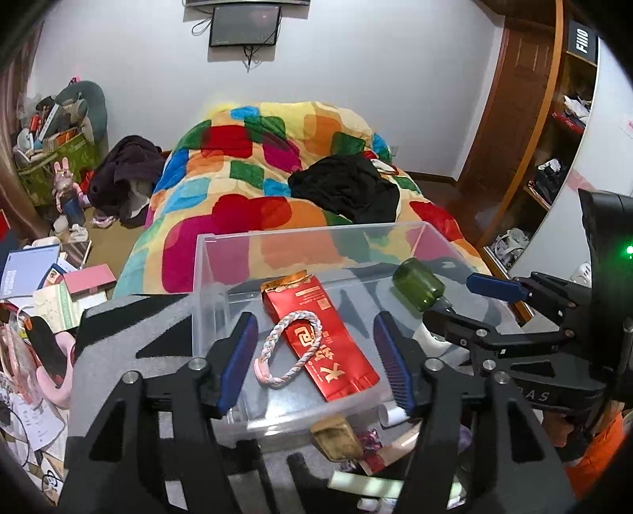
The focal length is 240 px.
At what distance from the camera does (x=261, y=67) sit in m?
1.154

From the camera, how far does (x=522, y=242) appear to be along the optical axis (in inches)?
45.21

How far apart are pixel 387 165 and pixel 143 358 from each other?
84.9 cm

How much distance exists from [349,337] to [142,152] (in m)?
0.881

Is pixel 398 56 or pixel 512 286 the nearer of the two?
pixel 512 286

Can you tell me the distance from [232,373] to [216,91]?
1.661 metres

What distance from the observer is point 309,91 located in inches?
53.66

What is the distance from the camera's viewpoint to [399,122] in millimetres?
1680

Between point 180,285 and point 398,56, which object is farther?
point 398,56

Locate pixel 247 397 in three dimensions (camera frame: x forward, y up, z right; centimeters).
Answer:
(16.6, -11.5, -5.6)

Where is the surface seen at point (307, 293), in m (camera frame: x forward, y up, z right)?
(0.227, -0.036, -0.009)

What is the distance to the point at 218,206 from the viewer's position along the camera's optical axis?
1.467 ft

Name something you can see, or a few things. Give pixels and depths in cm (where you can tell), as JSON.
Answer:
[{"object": "green bottle", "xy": [419, 286], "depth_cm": 24.7}, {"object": "red packet", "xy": [336, 348], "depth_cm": 20.4}, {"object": "clear plastic box", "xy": [205, 300]}, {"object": "braided pink-white bracelet", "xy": [277, 352]}, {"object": "colourful blanket", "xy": [277, 166], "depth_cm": 69.5}]

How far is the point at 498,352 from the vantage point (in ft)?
0.304

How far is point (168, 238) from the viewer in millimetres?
368

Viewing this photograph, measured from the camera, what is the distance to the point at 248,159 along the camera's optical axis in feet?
2.108

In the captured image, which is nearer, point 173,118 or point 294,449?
point 294,449

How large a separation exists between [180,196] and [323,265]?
447mm
